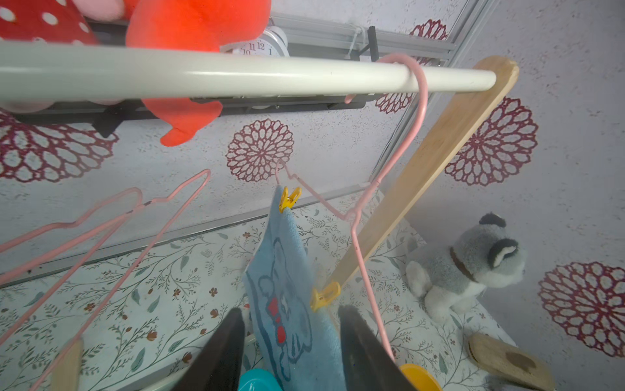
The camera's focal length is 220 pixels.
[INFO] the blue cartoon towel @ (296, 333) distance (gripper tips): 23 cm
